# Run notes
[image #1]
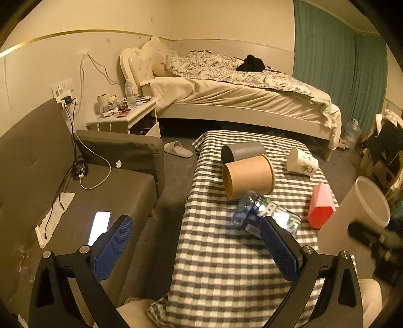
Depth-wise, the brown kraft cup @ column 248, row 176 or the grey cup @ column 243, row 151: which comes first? the brown kraft cup
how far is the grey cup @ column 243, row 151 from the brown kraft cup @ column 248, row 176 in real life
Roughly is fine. ~88 mm
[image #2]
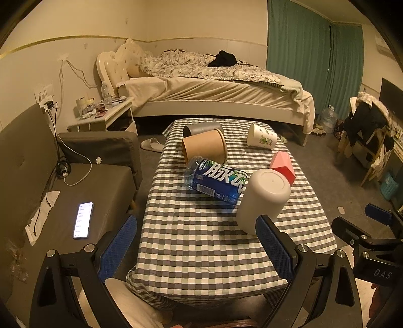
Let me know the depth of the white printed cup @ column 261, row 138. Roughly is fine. ~410 mm
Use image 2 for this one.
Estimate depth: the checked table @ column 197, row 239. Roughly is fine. ~242 mm
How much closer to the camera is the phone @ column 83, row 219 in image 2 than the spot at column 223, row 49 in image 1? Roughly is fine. 1469 mm
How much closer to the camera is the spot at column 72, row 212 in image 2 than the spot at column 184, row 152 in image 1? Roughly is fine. 824 mm
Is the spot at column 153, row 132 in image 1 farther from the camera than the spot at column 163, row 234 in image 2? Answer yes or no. yes
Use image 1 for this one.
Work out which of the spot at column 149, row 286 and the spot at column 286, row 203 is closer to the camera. the spot at column 286, row 203
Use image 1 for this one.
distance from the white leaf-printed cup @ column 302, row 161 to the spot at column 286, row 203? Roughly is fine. ~124 mm
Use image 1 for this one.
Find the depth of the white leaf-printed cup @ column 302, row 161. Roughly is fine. ~332 mm
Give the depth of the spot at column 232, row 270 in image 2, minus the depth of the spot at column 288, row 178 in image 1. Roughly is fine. -162 mm
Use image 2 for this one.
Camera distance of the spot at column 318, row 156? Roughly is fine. ~1321 mm
